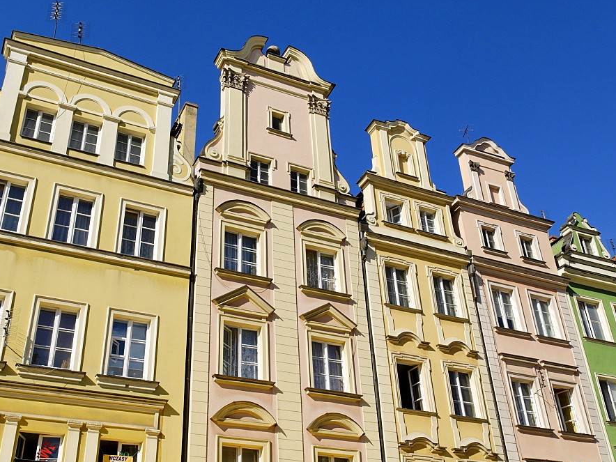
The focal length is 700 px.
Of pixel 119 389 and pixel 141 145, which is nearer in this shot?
pixel 119 389

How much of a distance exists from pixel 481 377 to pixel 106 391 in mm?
14335

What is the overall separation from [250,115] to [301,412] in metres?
12.6

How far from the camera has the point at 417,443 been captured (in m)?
23.9

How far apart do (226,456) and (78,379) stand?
16.2 ft

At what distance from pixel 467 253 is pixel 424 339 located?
5.46m

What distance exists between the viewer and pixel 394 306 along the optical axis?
26.8 metres

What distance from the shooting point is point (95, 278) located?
21.7m

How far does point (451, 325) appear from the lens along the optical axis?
2786cm

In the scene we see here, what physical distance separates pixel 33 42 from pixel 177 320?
11.9m

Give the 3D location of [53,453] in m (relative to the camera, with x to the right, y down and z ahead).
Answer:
(-6.75, 5.91, 18.50)

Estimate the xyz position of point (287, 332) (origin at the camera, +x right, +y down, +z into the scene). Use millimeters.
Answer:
(-703, 3454, 23930)

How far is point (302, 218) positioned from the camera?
2719 cm

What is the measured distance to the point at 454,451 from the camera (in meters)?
24.5

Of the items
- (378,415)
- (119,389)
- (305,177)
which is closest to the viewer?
(119,389)

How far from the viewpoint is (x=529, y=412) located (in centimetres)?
2762

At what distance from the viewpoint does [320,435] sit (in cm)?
2243

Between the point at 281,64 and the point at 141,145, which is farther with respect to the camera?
the point at 281,64

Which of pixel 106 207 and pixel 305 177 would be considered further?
pixel 305 177

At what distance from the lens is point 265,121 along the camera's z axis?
2909cm

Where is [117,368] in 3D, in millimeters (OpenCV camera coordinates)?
(-5622, 4070, 20619)

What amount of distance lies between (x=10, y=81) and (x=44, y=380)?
1112 centimetres

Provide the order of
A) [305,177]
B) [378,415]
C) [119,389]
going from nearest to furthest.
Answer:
[119,389] < [378,415] < [305,177]
